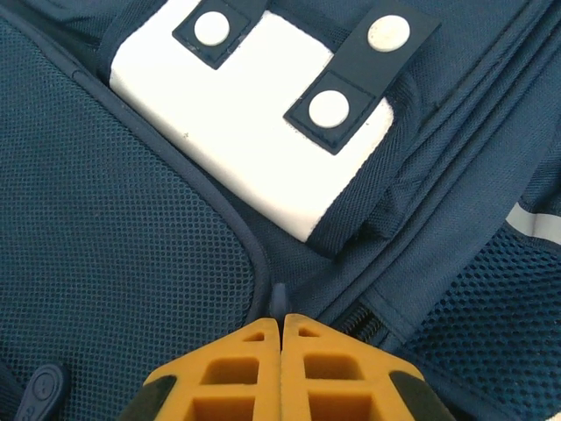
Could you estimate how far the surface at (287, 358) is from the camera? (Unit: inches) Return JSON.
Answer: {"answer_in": 2.7}
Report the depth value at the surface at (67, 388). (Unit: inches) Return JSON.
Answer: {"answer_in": 3.9}
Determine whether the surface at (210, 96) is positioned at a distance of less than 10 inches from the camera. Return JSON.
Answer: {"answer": true}
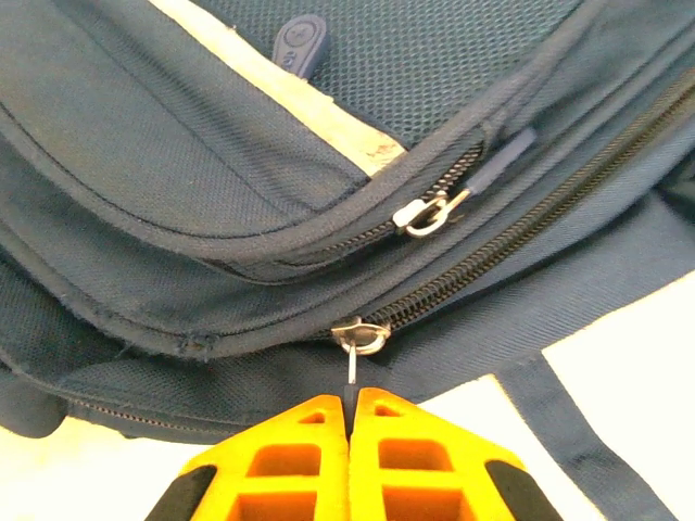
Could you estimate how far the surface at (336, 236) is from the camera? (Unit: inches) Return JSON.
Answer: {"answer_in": 4.1}
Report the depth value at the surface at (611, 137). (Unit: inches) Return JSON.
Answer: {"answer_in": 4.3}
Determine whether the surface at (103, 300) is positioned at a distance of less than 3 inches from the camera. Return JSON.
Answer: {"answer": false}
